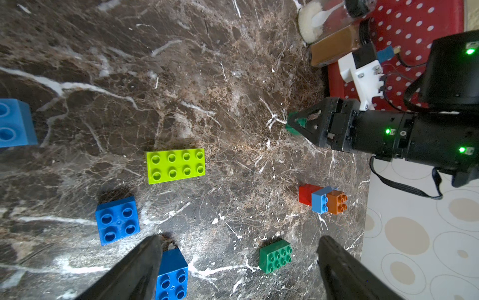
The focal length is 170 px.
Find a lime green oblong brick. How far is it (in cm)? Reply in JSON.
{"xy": [175, 165], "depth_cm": 18.7}
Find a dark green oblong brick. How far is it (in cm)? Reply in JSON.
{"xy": [275, 256], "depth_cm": 29.3}
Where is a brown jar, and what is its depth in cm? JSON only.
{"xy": [334, 47], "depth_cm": 31.8}
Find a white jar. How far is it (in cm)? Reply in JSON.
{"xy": [311, 23], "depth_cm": 32.1}
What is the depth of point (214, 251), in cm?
24.4
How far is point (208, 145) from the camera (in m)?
0.23
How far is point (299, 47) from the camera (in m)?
0.34
